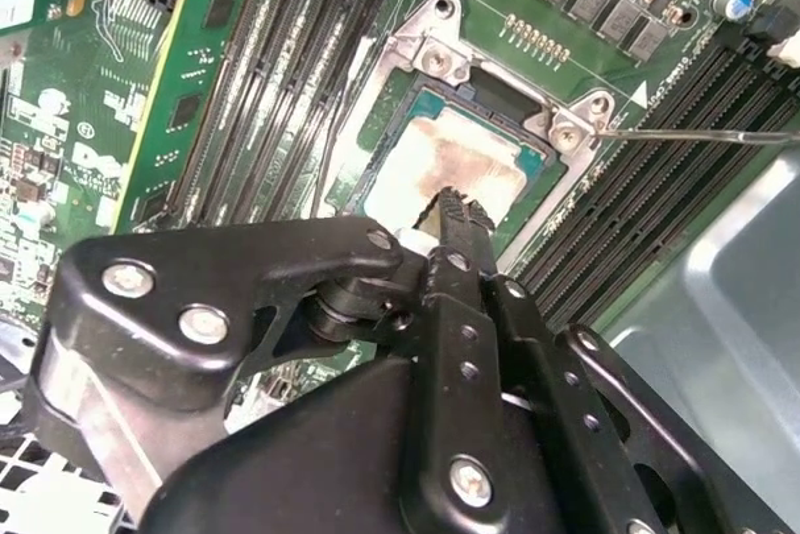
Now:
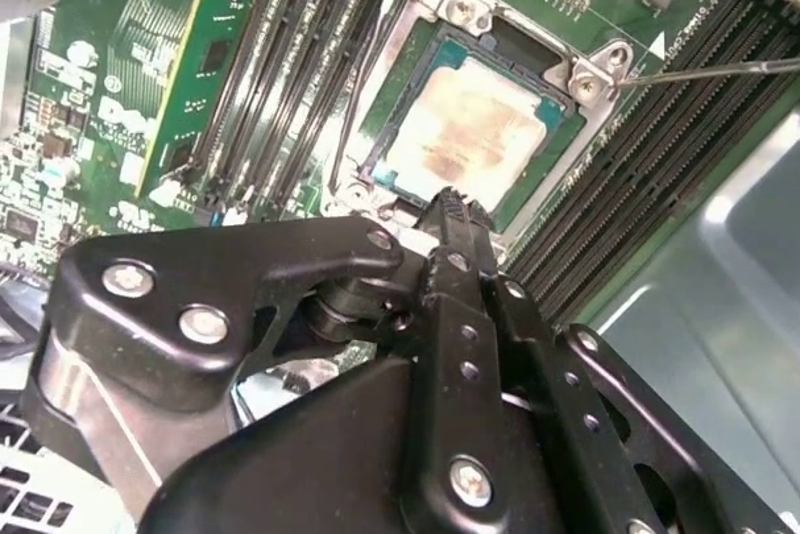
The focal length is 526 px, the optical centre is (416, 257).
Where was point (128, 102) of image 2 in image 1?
[102, 147]
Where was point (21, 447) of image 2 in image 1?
[2, 483]
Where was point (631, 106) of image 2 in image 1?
[614, 153]
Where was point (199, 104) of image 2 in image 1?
[171, 156]
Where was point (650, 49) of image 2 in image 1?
[632, 98]
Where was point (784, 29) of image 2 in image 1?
[768, 81]
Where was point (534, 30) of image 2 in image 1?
[513, 81]
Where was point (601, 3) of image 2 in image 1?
[581, 53]
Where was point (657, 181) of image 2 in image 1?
[640, 227]
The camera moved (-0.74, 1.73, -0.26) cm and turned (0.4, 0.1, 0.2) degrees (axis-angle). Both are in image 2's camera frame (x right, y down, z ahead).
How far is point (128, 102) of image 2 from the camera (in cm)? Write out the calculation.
Match in image 1: (102, 147)
Lens distortion: small
Without the rotation = (102, 147) rotated by (-0.4, -0.1, -0.2) degrees = (101, 152)
Shift in y = 152 - 102 = 50 px
Pixels from centre = 152 - 257 = -105 px
Depth = (focal length * move down - pixels from centre * move ahead) / shift = (526 * 1.73 - (-105) * (-0.26)) / 50 = (909.98 - 27.3) / 50 = 882.68 / 50 = 17.7 cm
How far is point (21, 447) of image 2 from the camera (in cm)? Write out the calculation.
Match in image 1: (2, 483)
Lens distortion: small
Without the rotation = (2, 483) rotated by (-0.4, -0.1, -0.2) degrees = (0, 489)
Shift in y = 489 - 447 = 42 px
Pixels from centre = 489 - 257 = 232 px
Depth = (focal length * move down - pixels from centre * move ahead) / shift = (526 * 1.73 - 232 * (-0.26)) / 42 = (909.98 - (-60.32)) / 42 = 970.3 / 42 = 23.1 cm
